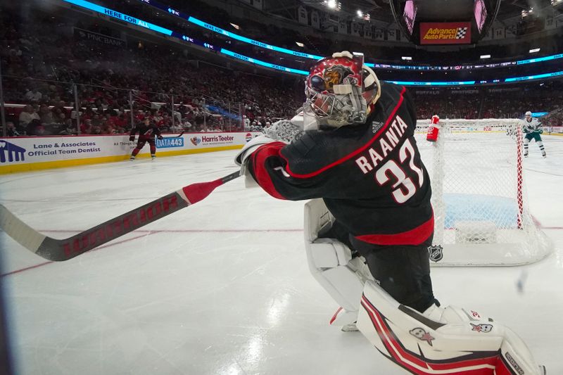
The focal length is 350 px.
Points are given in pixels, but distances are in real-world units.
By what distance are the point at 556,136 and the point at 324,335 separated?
71.2ft

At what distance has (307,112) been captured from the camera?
1.08 meters

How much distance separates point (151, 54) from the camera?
56.1 feet

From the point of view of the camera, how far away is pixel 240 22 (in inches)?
834

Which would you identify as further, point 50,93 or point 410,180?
point 50,93

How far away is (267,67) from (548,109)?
25162mm

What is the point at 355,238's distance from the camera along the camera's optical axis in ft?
3.55

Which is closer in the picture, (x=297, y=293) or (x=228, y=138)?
(x=297, y=293)

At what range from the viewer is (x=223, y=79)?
69.4 feet

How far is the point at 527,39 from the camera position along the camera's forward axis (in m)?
30.3

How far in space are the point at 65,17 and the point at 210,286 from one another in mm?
15354

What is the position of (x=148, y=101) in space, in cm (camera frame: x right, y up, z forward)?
(-395, 256, 1031)

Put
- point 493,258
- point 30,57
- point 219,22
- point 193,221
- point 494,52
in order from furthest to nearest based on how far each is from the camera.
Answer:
point 494,52 > point 219,22 > point 30,57 > point 193,221 > point 493,258

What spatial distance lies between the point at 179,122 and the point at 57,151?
4.06 meters

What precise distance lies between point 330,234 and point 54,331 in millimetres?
1285

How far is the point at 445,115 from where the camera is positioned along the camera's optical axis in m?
32.6

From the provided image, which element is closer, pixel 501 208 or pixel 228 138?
pixel 501 208

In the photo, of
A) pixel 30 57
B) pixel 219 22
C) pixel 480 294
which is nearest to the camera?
pixel 480 294

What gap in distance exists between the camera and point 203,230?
296 cm

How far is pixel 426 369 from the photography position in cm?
92

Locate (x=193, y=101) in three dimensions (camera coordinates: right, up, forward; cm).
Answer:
(-298, 289, 1167)

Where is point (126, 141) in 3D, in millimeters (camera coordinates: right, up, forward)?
(-4067, 1217, 9078)

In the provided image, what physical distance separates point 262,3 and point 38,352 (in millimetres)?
24349
